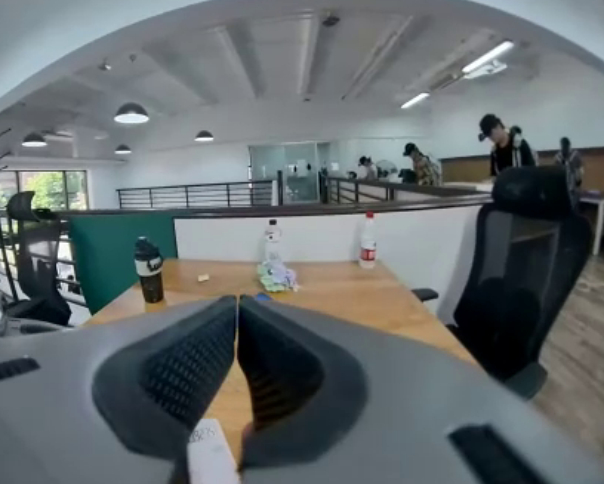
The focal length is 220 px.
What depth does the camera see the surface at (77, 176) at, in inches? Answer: 156.8 in from the camera.
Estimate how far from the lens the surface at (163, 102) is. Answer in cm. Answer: The depth is 411.5 cm.
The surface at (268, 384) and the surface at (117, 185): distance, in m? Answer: They're about 7.606 m apart.
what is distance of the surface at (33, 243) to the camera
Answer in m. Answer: Roughly 0.705 m.
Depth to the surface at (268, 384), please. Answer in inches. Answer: It's about 3.8 in away.
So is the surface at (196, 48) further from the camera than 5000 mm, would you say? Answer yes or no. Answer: No
